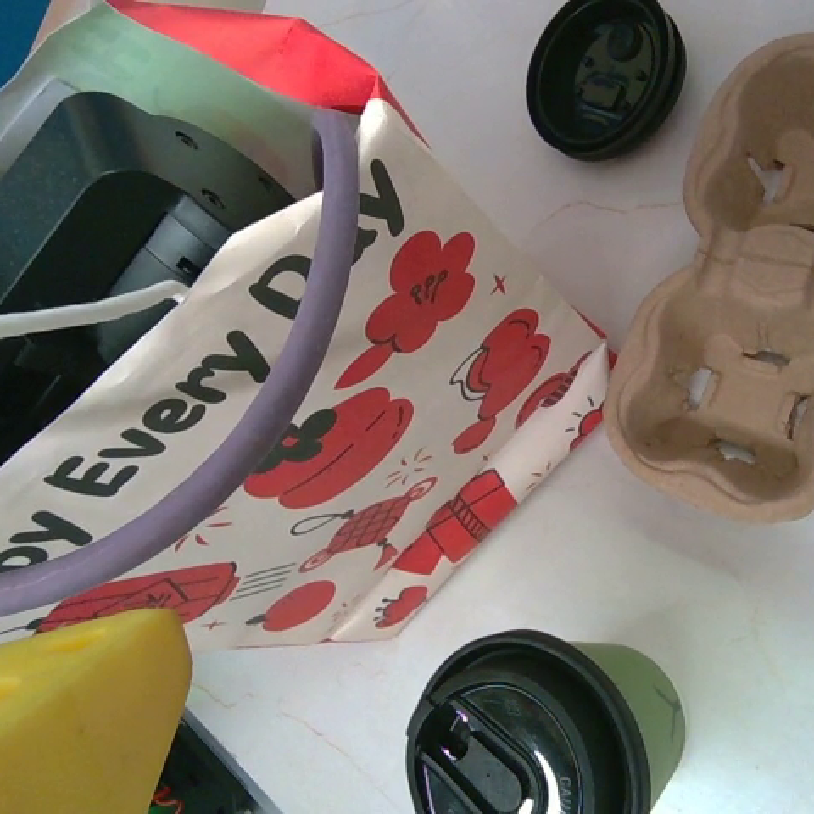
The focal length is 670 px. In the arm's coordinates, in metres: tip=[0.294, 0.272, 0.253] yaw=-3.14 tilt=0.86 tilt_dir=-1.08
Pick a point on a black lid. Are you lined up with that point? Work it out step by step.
Black lid: at (519, 721)
Where the gripper would land if lowered straight down: (772, 610)
Gap right in the image ≈ -0.063 m
Gap up in the image ≈ -0.034 m
Image right, in the arm's axes = (cos(yaw), sin(yaw)) = (cos(-3.14), sin(-3.14)) = (-1.000, -0.002)
Image up, in the arm's axes = (-sin(yaw), cos(yaw)) = (0.002, -1.000)
Move = gap right × image right + gap up × image up = -0.063 × (-1.000, -0.002) + (-0.034) × (0.002, -1.000) = (0.063, 0.034) m
Goal = tip + move = (0.294, 0.272) + (0.063, 0.034) = (0.357, 0.306) m
Length of the move = √(0.063² + 0.034²) = 0.072 m
Lined up (within 0.02 m)? 0.072 ≥ 0.02, so no
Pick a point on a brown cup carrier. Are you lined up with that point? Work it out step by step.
Brown cup carrier: at (750, 372)
Where the gripper would land if lowered straight down: (772, 610)
Gap right in the image ≈ 0.001 m
Gap up in the image ≈ 0.108 m
Image right, in the arm's axes = (cos(yaw), sin(yaw)) = (cos(-3.14), sin(-3.14)) = (-1.000, -0.002)
Image up, in the arm's axes = (-sin(yaw), cos(yaw)) = (0.002, -1.000)
Move = gap right × image right + gap up × image up = 0.001 × (-1.000, -0.002) + 0.108 × (0.002, -1.000) = (-0.001, -0.108) m
Goal = tip + move = (0.294, 0.272) + (-0.001, -0.108) = (0.293, 0.164) m
Length of the move = √((-0.001)² + (-0.108)²) = 0.108 m
Lined up (within 0.02 m)? 0.108 ≥ 0.02, so no
